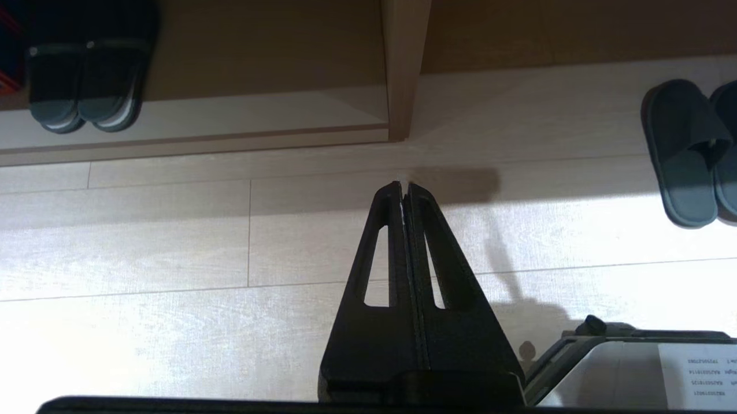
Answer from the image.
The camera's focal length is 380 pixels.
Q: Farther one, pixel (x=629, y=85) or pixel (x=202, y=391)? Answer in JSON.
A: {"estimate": "pixel (x=629, y=85)"}
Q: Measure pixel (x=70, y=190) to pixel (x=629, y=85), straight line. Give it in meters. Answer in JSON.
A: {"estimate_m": 1.067}
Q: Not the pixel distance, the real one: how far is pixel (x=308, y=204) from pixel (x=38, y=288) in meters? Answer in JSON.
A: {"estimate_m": 0.493}
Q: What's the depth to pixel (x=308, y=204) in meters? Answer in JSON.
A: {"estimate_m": 0.676}
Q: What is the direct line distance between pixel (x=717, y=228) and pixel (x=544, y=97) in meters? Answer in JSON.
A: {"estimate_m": 0.369}
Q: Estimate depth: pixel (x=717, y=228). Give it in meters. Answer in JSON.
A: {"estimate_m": 0.640}
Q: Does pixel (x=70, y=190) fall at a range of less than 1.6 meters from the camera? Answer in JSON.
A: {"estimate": true}
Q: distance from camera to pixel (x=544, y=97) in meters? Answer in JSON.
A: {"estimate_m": 0.708}
